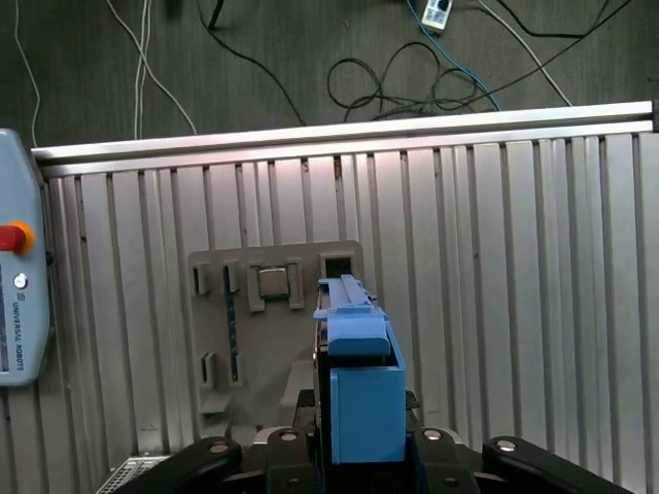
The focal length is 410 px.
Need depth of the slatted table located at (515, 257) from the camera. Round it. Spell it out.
twenty inches
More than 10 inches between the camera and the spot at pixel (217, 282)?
yep
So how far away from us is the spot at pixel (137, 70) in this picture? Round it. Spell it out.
fifty-two inches
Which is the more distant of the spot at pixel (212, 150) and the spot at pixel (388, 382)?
the spot at pixel (212, 150)
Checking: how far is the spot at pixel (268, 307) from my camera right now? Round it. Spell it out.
nineteen inches
